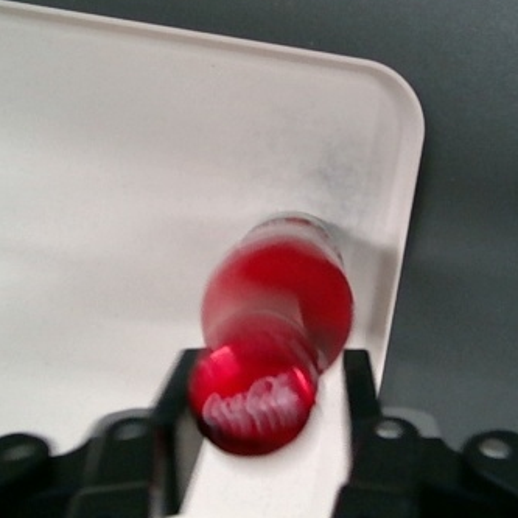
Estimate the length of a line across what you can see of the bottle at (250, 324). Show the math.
Physical size ≈ 4.2 cm
Edges: (202, 301), (329, 363)
Apparent size = √((329 − 202)² + (363 − 301)²) = 141 px
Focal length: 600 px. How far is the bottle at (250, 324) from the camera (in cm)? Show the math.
Distance = focal length × physical size ÷ apparent size = 600 × 4.2 ÷ 141 = 17.9 cm
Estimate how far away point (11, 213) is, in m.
0.308
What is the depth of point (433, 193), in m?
0.309
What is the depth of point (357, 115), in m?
0.307
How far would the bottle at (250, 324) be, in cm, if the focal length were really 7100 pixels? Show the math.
Distance = focal length × physical size ÷ apparent size = 7100 × 4.2 ÷ 141 = 211.5 cm
